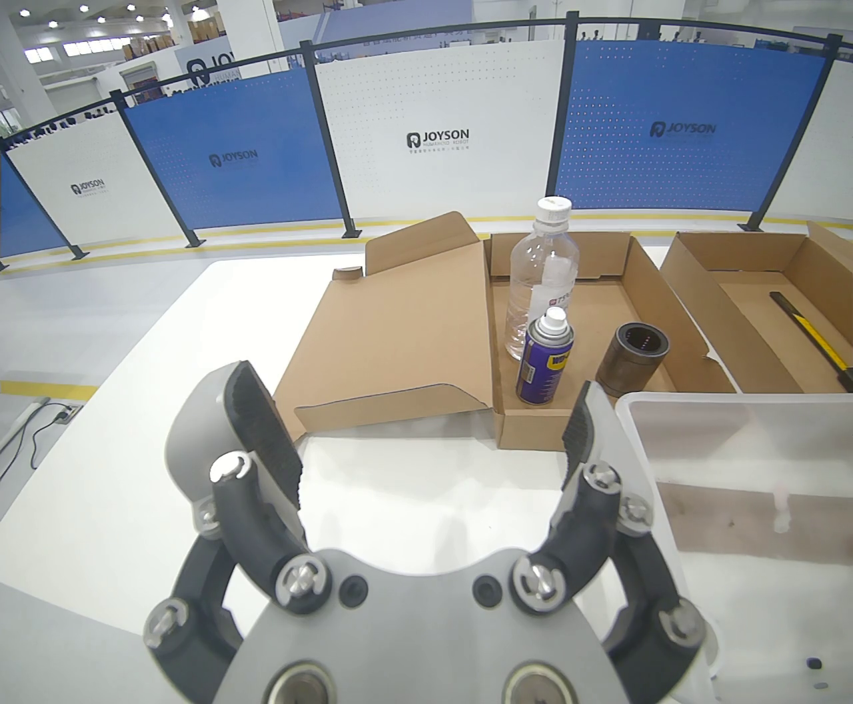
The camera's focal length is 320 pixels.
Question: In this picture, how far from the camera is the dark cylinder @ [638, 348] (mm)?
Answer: 332 mm.

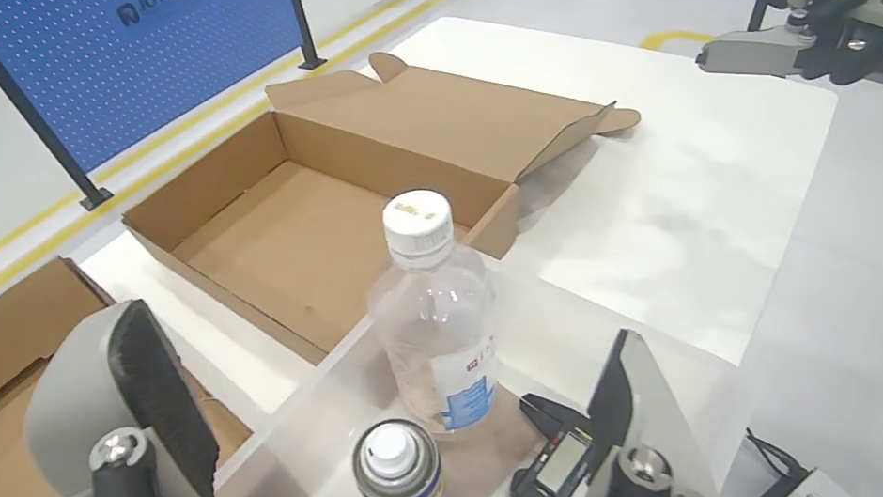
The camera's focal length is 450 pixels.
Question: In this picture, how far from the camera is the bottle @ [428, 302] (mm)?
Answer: 219 mm.

